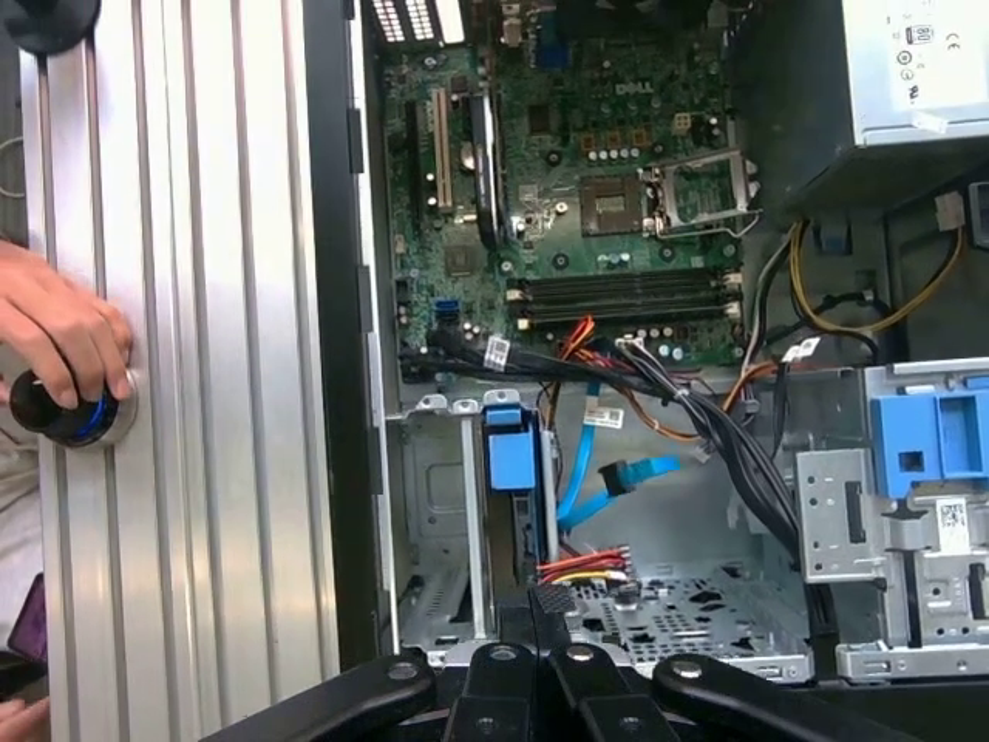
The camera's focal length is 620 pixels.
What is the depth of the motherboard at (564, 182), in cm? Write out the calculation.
Physical size ≈ 24.9 cm
Opposite edges: (388, 172), (748, 194)
Size in pixels = √((748 − 388)² + (194 − 172)²) = 361 px
Depth = focal length × physical size / size in pixels = 620 × 24.9 / 361 = 42.8 cm
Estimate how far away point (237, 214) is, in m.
0.47
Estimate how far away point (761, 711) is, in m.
0.10
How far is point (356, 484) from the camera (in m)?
0.28
